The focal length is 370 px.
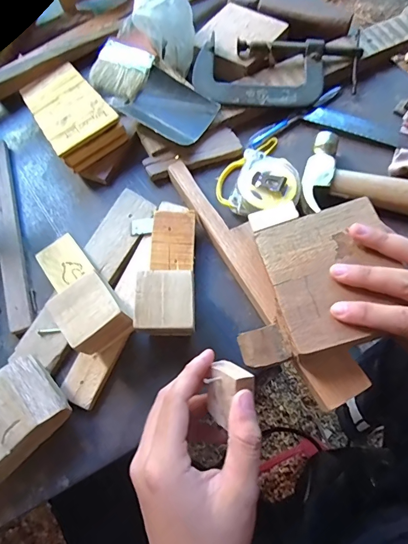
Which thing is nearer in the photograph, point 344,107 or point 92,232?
point 92,232

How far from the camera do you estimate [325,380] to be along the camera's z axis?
30.1 centimetres

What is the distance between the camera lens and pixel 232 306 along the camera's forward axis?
0.356 m

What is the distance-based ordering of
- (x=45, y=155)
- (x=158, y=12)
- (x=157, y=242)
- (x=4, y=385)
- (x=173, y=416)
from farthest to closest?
(x=45, y=155) → (x=158, y=12) → (x=157, y=242) → (x=4, y=385) → (x=173, y=416)

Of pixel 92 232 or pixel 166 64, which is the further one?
pixel 166 64

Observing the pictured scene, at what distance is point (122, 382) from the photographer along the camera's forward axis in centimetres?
33.8

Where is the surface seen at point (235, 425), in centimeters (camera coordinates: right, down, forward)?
(2.0, 9.9, 24.2)

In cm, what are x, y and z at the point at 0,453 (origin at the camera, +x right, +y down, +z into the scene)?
(-15.5, 13.8, 28.3)

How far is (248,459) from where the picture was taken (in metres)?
0.232

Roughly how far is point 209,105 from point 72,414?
34.9cm

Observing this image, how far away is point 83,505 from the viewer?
1.553 ft

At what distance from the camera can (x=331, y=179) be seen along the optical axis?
368 mm

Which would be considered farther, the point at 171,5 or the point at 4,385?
the point at 171,5

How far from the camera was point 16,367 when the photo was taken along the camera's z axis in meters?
0.305

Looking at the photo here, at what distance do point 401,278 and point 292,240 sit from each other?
0.087m

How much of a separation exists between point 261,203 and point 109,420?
0.247 meters

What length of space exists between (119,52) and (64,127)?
12.6 cm

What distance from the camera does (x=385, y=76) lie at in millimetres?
449

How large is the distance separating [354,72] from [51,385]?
46.7 centimetres

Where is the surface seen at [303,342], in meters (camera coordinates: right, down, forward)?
(0.075, 0.053, 0.281)

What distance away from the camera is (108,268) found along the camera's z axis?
14.54 inches

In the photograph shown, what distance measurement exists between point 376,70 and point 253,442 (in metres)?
0.449

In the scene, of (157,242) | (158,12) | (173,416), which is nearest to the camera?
(173,416)
